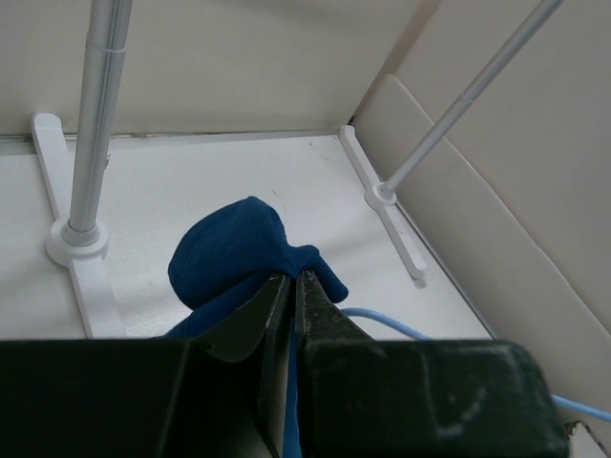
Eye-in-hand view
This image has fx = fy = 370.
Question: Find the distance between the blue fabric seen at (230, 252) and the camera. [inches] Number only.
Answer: 6.5

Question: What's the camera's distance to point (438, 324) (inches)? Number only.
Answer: 24.7

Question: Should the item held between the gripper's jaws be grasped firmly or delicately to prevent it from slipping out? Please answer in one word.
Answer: Firmly

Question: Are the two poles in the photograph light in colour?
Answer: Yes, they are.

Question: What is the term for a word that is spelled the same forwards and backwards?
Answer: Such a word is called a palindrome.

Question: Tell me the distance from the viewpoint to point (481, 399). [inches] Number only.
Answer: 1.2

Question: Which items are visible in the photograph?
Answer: Dark gripper, cloth, two poles with bases, cable

